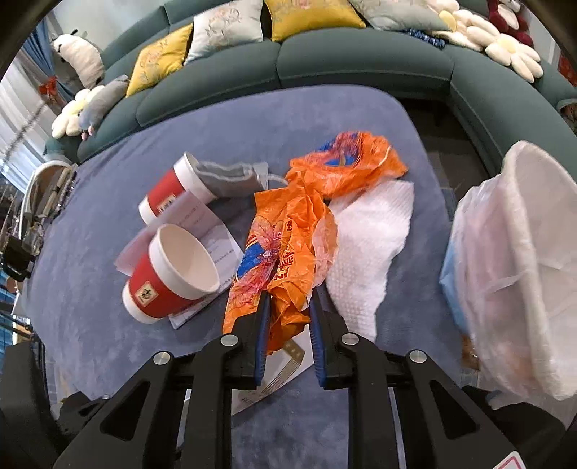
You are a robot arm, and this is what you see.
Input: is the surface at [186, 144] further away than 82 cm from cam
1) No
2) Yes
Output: 1)
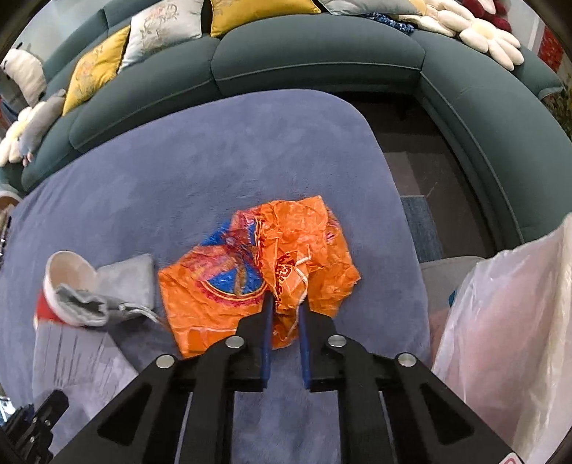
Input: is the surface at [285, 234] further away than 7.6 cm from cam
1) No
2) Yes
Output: 2)
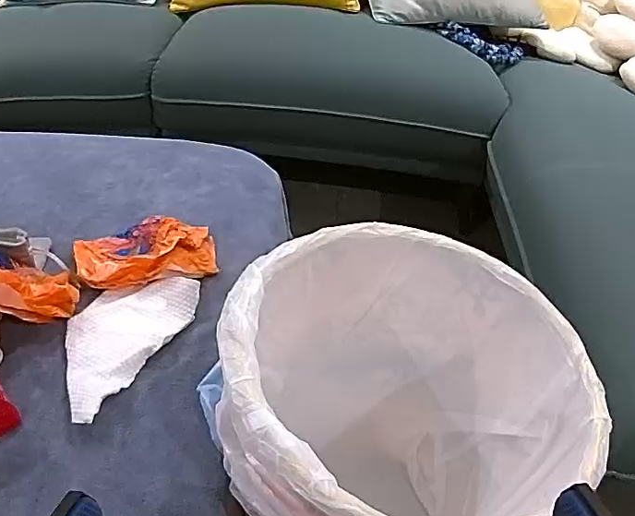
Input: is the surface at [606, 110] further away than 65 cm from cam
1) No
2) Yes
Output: 2)
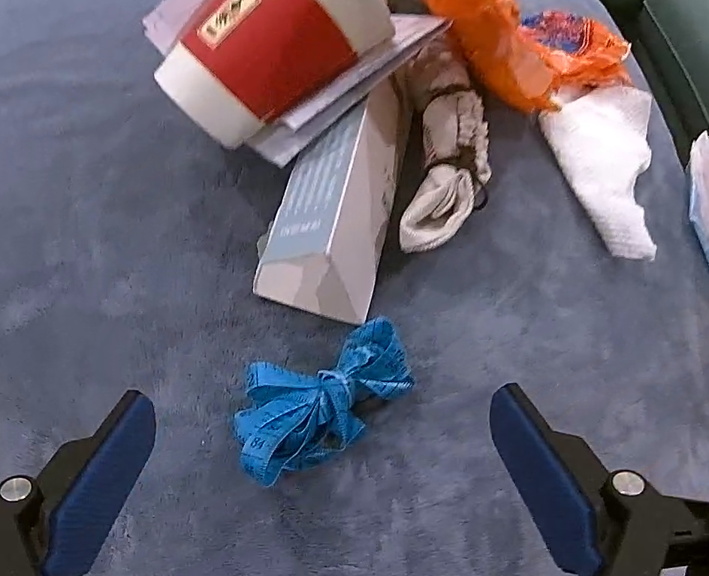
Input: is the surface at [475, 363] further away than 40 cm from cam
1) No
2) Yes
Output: 1)
